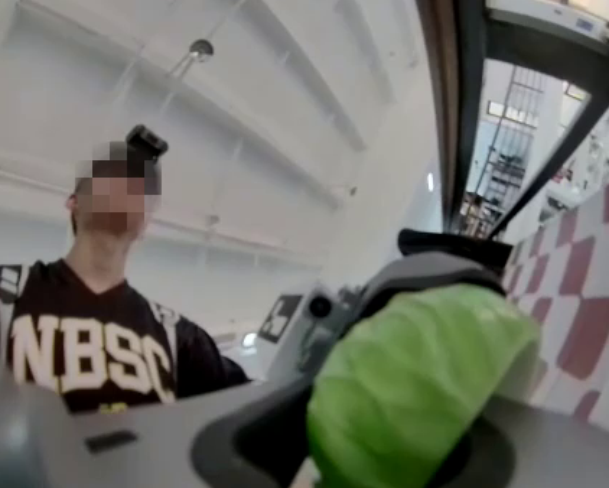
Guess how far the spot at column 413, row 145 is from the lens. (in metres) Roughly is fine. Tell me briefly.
Estimated at 4.0 meters.
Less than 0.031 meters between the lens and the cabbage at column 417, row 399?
No
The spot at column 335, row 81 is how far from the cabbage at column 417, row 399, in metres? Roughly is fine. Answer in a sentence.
It's about 4.4 meters.
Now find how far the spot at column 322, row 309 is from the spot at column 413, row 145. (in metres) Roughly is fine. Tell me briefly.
Just about 4.9 meters.
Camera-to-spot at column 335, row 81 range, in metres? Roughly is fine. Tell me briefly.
Around 3.4 meters.
